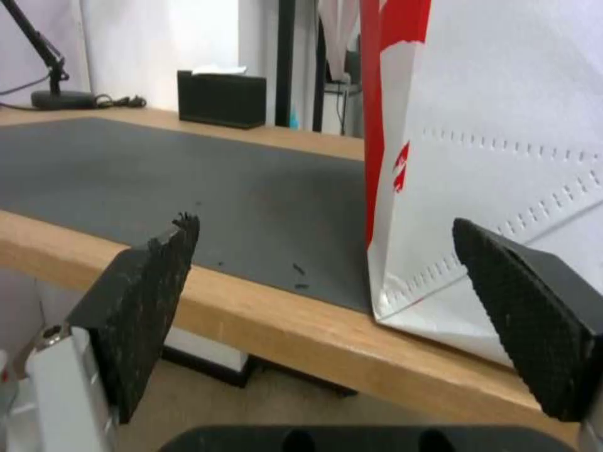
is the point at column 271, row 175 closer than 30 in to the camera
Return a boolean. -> true
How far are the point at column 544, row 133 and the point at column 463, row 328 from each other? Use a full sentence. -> Measured in 3D, the distance from the point at column 544, row 133 to the point at column 463, row 328 is 4 in.
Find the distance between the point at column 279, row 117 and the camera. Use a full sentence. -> The image puts the point at column 279, row 117 at a depth of 41 in.
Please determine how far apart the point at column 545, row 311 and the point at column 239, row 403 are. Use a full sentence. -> The point at column 239, row 403 lies at a distance from the point at column 545, row 311 of about 46 in.
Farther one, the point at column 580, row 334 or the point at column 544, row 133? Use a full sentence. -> Ranking the point at column 580, row 334 and the point at column 544, row 133 by depth, the farther comes out as the point at column 544, row 133.
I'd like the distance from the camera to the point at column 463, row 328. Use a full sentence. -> In camera coordinates, the point at column 463, row 328 has a depth of 8 in.
